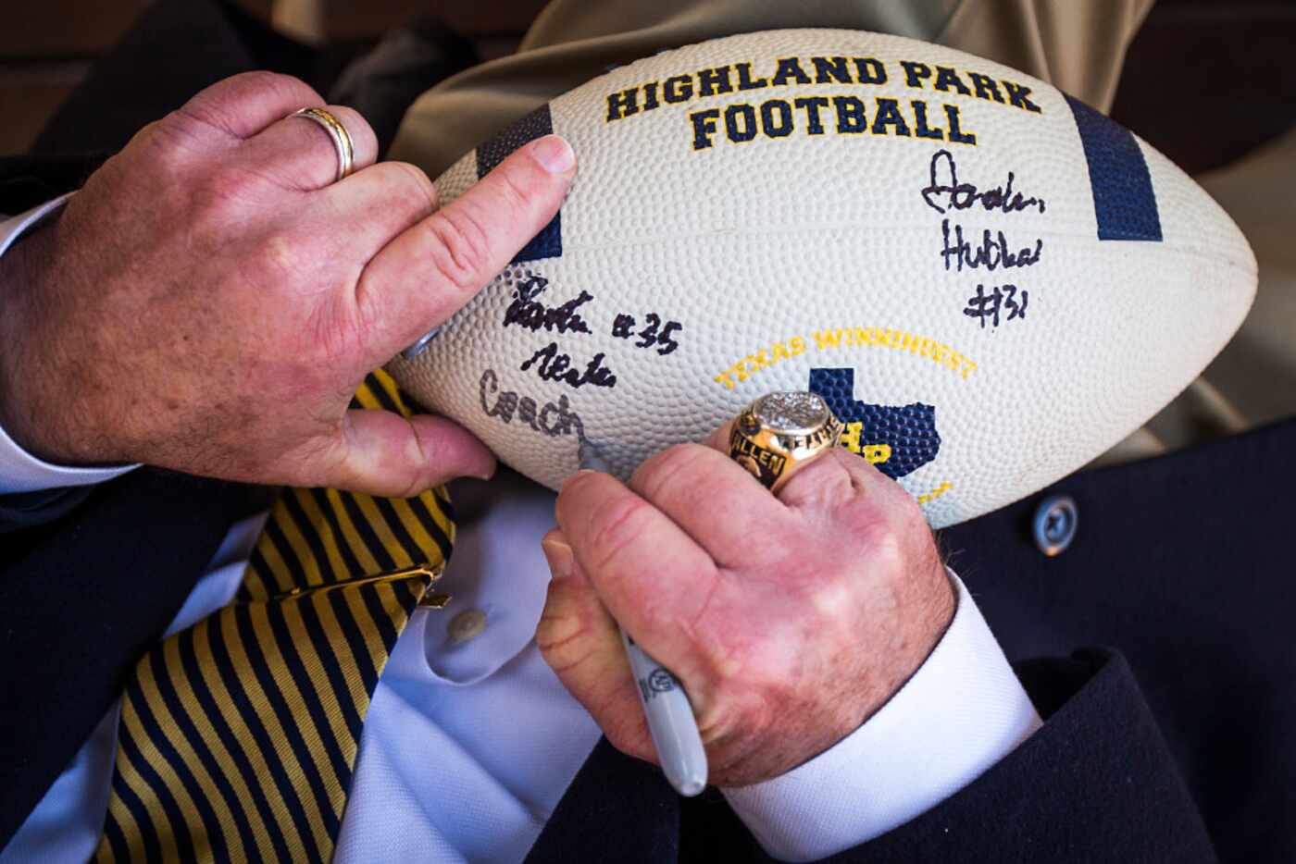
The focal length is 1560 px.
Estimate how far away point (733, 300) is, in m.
0.480
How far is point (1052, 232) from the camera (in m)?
0.490
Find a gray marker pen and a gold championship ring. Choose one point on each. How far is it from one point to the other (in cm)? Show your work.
Gray marker pen: at (663, 696), depth ≈ 42.5 cm
Gold championship ring: at (783, 436), depth ≈ 44.5 cm
Offset across the image ≈ 7.9 cm
Depth offset = 44.5 - 42.5 = 2.0 cm
Straight-line distance = sqrt(offset across the image^2 + depth offset^2) = sqrt(7.9^2 + 2.0^2) = 8.1 cm
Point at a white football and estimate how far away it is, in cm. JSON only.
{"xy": [844, 269], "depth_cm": 47.8}
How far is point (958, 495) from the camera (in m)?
0.518
